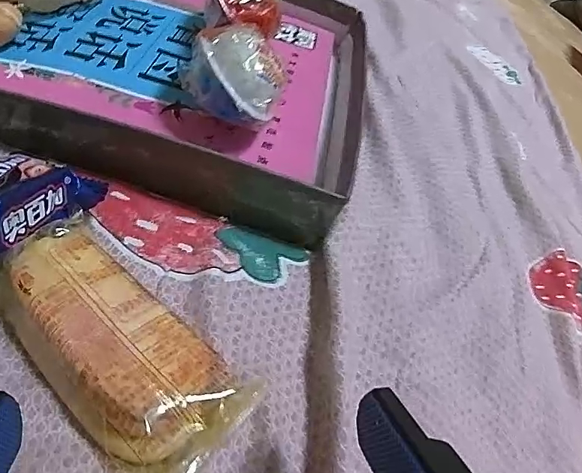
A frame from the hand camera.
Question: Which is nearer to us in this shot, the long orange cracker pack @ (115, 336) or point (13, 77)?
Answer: long orange cracker pack @ (115, 336)

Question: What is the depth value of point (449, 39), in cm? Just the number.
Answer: 44.1

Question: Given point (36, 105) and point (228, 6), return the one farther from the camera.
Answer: point (228, 6)

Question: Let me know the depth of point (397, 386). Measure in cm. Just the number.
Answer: 17.6

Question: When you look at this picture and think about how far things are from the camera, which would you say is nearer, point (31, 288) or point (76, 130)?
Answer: point (31, 288)

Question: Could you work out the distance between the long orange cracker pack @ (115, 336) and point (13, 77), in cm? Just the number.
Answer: 18.8

